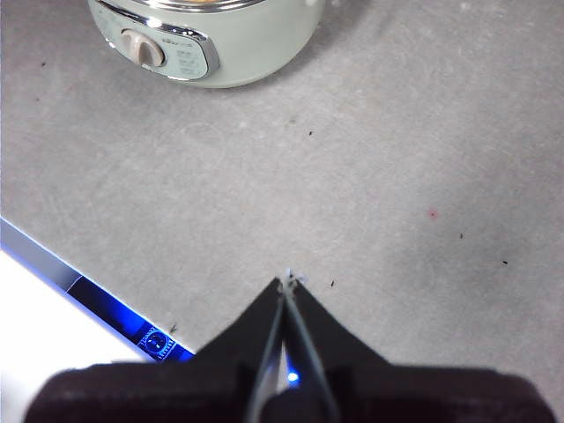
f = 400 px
foreground pick, the spot at x=25, y=229 vs the spot at x=488, y=33 ... the spot at x=25, y=229
the spot at x=509, y=124 vs the spot at x=71, y=263 closest ... the spot at x=71, y=263
true distance the spot at x=25, y=229 to the spot at x=71, y=263 ... 5.8cm
the spot at x=97, y=65 camera range ... 44.0cm
the spot at x=342, y=228 range from camera ... 42.0cm
the spot at x=509, y=124 to the spot at x=488, y=33 dist ... 11.9cm
